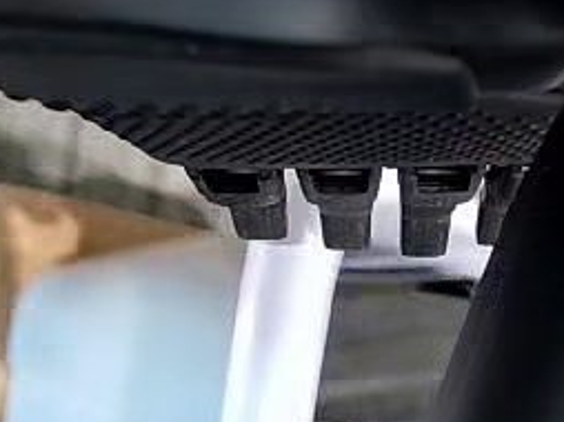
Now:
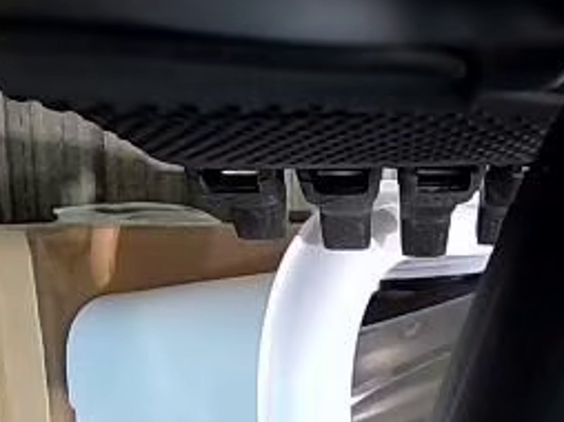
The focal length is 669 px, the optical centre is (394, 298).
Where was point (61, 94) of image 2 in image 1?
on the gripper
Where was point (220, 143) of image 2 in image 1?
on the gripper
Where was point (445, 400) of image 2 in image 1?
on the gripper
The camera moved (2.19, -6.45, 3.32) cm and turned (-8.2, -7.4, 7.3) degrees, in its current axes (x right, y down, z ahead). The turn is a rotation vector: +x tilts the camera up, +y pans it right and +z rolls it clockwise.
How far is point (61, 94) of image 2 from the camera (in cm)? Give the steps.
Same point in image 1: it moves with the camera, so can't triangulate
Estimated depth ~ 6.7 cm
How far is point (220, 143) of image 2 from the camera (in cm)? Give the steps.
Same point in image 1: it moves with the camera, so can't triangulate
Estimated depth ~ 8.8 cm
